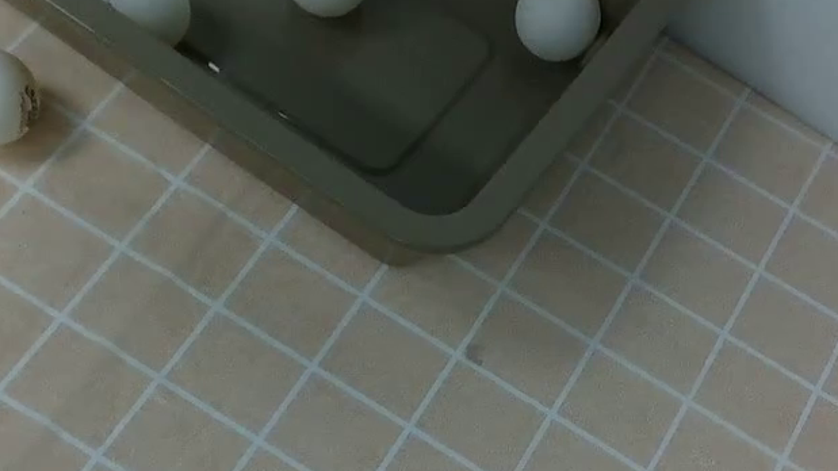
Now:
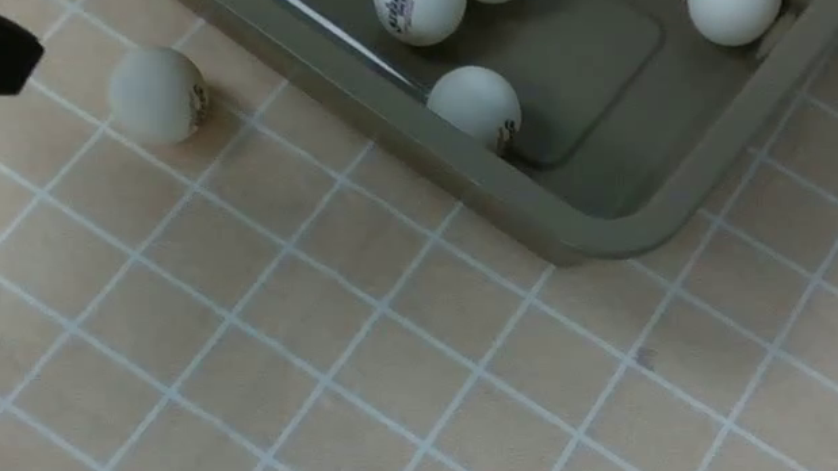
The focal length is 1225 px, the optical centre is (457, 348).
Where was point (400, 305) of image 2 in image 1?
[234, 304]
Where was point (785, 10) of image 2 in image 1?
[603, 28]
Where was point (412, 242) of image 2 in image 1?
[247, 243]
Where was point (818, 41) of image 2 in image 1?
[625, 52]
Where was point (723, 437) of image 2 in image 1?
[546, 427]
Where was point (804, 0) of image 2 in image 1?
[618, 19]
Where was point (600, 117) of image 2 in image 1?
[429, 125]
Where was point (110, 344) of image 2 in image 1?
out of view
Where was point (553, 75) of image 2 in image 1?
[383, 84]
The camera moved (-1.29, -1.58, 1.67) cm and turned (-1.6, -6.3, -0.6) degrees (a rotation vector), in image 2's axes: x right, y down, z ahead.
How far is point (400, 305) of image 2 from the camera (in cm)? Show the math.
Match in image 1: (234, 304)
Lens distortion: small
With the camera's turn undone = (234, 304) rotated by (1.6, 6.3, 0.6) degrees = (371, 269)
Parallax in y = 269 - 305 = -36 px
Pixels from centre = 269 - 348 = -79 px
Depth = (focal length * move down - pixels from centre * move ahead) / parallax = (1225 * (-1.58) - (-79) * 1.67) / (-36) = (-1935.5 - (-131.93)) / (-36) = -1803.57 / (-36) = 50.1 cm
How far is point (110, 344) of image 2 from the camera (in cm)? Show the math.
Match in image 1: out of view, so can't triangulate
Depth ≈ 49.2 cm
